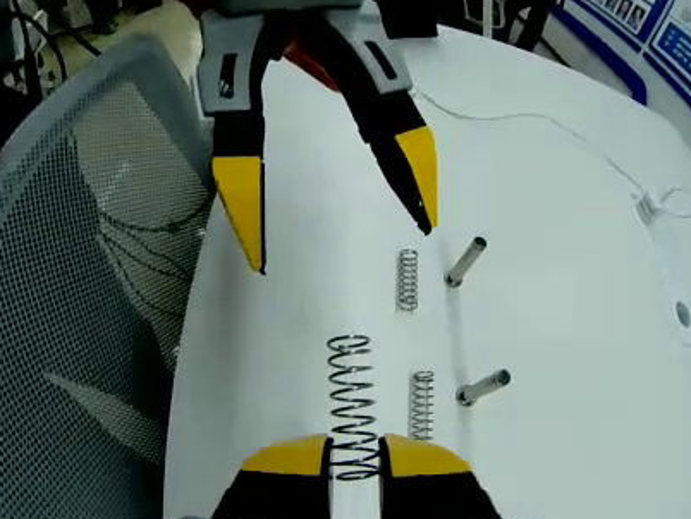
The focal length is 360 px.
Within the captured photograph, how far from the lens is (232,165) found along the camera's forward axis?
13.9 cm

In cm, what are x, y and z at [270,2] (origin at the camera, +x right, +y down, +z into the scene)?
(-3.7, -12.4, 14.1)

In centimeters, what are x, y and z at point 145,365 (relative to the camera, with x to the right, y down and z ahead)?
(-17.7, 9.2, 27.5)

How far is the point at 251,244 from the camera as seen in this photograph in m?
0.141

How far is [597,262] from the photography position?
1.158ft

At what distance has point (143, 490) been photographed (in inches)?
8.68

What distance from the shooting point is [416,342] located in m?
0.275

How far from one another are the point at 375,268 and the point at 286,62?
0.370 meters

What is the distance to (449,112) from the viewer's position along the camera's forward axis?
0.460 metres

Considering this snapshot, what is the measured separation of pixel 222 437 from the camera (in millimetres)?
217

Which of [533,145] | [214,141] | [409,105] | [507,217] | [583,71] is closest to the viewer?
[214,141]

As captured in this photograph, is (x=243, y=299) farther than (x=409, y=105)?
Yes

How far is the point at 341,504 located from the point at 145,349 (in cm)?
20.8

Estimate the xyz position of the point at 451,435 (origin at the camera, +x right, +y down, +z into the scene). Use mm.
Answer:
(77, 130, 237)

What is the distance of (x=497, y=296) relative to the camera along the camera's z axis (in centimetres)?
30.8

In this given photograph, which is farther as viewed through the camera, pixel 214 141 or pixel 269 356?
pixel 269 356

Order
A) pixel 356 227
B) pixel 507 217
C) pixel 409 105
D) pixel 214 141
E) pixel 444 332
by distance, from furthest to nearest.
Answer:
pixel 507 217 → pixel 356 227 → pixel 444 332 → pixel 409 105 → pixel 214 141

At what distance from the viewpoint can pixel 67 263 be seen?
21.3cm

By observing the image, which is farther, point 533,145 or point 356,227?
point 533,145

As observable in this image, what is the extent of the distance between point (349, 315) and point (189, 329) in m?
0.125

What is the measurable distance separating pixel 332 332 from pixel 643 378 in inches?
13.31

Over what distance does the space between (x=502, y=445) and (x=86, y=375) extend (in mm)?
323

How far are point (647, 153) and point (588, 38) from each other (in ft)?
9.760
